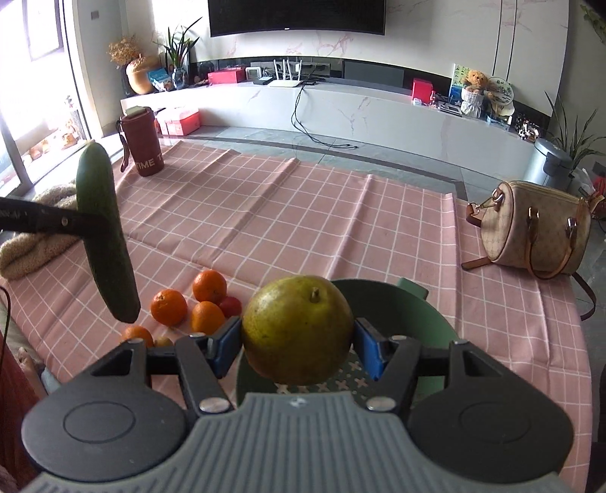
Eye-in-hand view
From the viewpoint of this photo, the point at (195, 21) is 143 centimeters away.
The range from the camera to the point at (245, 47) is 156 centimeters.
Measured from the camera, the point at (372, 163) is 138 centimeters away.
